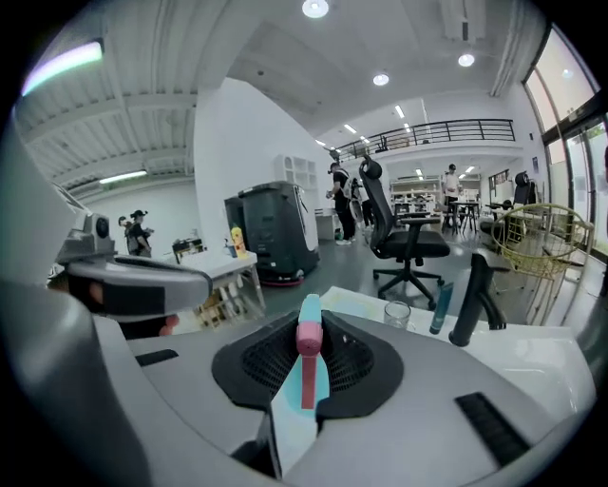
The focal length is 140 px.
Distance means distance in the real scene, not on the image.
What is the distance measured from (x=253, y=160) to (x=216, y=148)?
1006mm

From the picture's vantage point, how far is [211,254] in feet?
3.414

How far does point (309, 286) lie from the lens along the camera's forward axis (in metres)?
1.359

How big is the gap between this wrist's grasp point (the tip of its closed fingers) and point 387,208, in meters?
1.208

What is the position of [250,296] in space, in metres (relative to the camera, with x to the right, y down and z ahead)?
(-0.590, 0.533, 1.321)

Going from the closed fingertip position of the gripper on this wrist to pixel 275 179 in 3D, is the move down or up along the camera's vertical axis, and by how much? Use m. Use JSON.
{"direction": "up", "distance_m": 1.194}

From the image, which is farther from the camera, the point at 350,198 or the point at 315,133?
the point at 315,133

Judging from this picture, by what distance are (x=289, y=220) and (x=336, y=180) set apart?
4.962 feet

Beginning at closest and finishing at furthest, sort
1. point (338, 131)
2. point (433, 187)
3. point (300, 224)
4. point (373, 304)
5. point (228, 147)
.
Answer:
point (373, 304), point (300, 224), point (228, 147), point (433, 187), point (338, 131)

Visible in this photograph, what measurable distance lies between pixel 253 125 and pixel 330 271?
2.671 meters

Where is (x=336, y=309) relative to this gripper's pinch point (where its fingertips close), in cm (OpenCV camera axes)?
(7.4, 11.3, 22.8)

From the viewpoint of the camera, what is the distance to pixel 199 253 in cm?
110.2

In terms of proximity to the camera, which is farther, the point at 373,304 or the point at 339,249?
the point at 339,249

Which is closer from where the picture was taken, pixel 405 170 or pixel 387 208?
pixel 387 208

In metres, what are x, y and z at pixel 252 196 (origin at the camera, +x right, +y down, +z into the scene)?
(-0.540, -0.436, 1.262)

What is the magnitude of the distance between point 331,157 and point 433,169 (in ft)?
12.584

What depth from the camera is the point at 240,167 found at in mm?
1897

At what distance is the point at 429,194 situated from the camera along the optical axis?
158.83 inches

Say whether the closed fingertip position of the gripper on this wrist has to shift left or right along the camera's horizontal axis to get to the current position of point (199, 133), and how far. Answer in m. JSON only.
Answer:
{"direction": "left", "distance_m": 1.102}

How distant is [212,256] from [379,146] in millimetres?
6504

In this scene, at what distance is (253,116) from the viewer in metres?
1.945

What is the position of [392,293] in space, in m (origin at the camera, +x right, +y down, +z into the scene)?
(0.695, 0.423, 1.068)

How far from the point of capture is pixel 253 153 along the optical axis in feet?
6.671

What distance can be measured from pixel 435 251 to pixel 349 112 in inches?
261.77

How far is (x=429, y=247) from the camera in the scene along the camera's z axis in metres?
0.742

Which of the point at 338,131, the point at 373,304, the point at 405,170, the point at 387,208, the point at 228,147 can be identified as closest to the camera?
the point at 373,304

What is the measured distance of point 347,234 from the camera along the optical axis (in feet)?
9.184
